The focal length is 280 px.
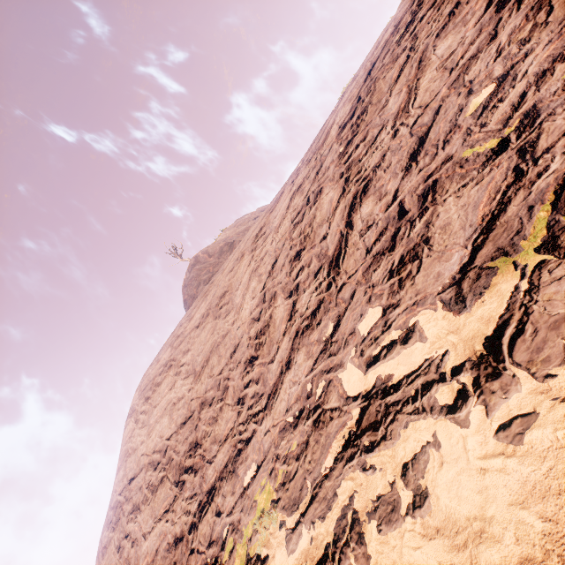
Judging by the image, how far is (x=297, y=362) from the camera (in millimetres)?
5410

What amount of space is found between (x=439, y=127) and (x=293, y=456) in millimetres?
5096

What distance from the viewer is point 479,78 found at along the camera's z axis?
366 cm

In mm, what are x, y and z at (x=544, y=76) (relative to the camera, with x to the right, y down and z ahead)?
(2535, -1997, 2736)

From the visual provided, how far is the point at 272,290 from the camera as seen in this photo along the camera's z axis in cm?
791

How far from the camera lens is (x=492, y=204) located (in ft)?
8.79

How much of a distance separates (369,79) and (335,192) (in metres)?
3.63

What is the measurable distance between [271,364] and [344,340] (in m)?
2.83

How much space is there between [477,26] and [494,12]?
0.92 feet

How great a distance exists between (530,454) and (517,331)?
74cm

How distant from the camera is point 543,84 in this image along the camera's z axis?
2.72 meters

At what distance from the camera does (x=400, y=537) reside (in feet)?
5.84

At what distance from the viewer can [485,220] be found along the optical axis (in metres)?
2.66

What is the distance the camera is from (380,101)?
6.29 m

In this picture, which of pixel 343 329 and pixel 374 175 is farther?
pixel 374 175

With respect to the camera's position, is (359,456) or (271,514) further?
(271,514)

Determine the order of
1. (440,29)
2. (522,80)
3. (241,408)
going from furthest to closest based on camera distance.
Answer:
(241,408)
(440,29)
(522,80)

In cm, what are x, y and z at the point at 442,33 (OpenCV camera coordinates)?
(288, -447, 508)

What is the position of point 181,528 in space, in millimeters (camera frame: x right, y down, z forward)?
(-2281, 5548, 6375)

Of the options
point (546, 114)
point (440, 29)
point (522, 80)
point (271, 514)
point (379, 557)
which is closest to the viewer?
point (379, 557)

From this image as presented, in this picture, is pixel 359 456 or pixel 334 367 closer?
pixel 359 456

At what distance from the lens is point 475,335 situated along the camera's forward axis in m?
2.08

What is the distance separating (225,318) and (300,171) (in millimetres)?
5965
